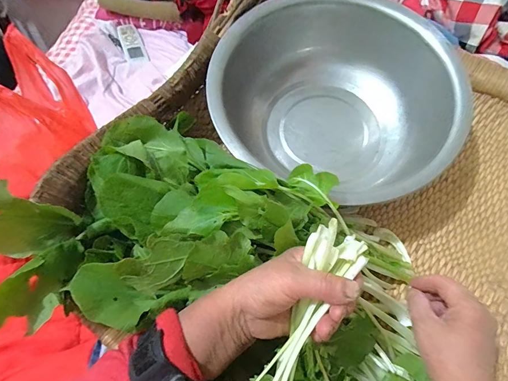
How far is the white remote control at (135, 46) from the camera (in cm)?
84.3
